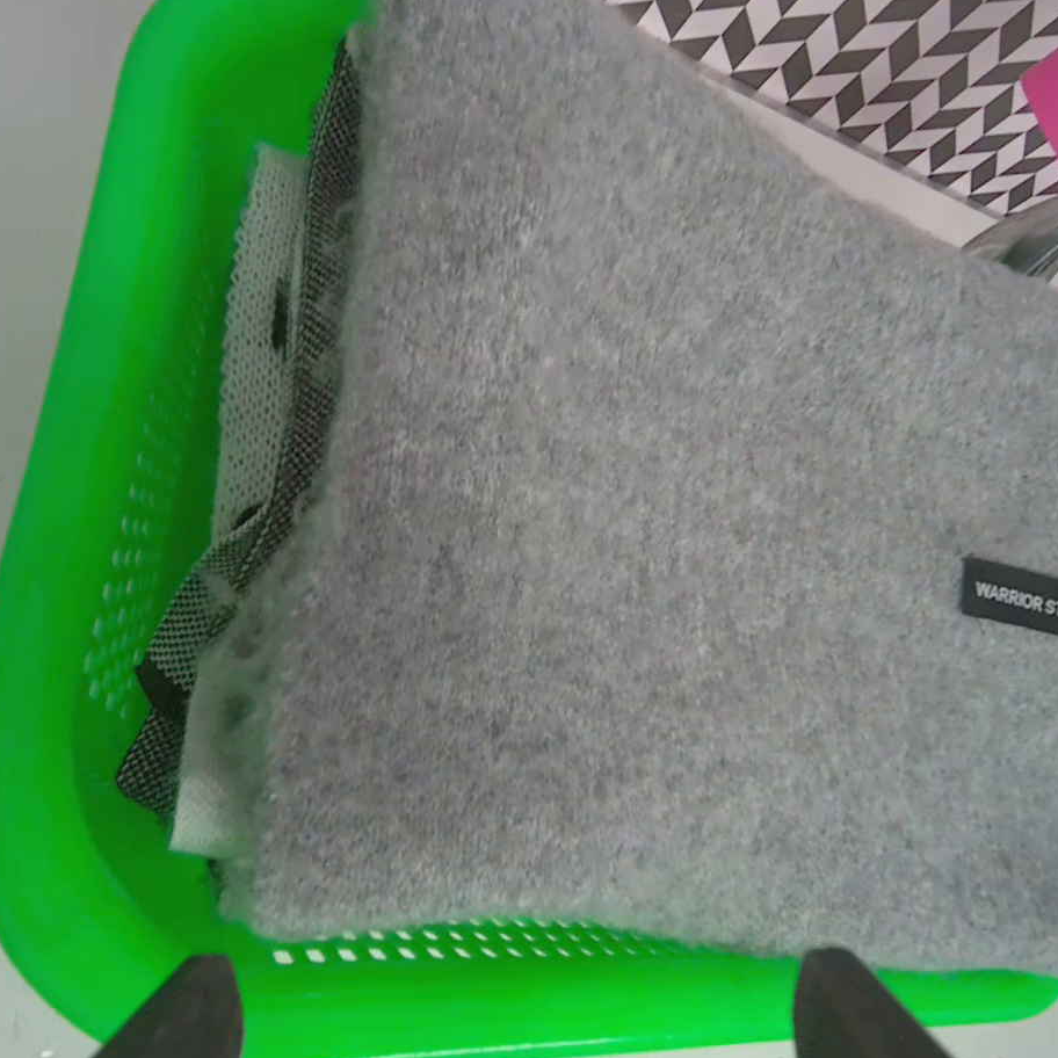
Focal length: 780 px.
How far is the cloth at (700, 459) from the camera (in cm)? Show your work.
True size ≈ 20.8 cm
Edge pixels: (666, 934), (726, 101)
Apparent size = √((726 − 666)² + (934 − 101)²) = 835 px
Depth = focal length × true size / apparent size = 780 × 20.8 / 835 = 19.4 cm
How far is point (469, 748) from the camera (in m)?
0.170
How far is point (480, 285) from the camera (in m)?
0.180
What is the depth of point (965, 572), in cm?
24.2
